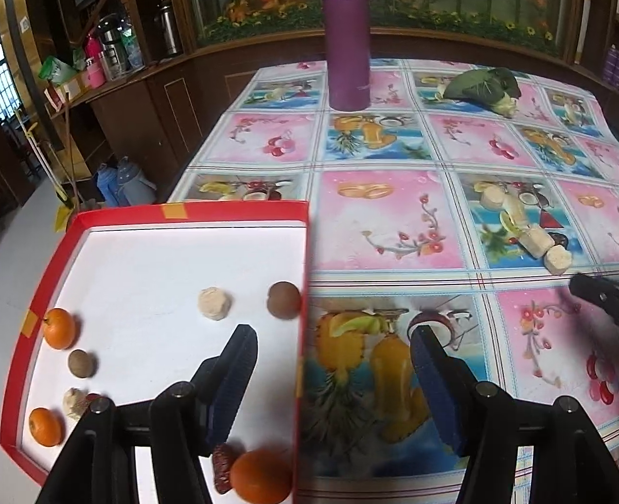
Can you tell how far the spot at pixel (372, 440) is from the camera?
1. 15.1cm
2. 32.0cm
1. 15.1cm
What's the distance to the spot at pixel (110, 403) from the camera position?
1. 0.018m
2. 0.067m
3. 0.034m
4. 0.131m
2. 0.067m
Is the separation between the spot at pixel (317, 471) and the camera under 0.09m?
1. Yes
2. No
2. No
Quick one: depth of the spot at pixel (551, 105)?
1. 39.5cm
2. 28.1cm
1. 39.5cm
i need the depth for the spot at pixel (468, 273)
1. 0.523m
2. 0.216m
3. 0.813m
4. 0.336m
2. 0.216m
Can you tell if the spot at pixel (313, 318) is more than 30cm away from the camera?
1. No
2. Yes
1. No
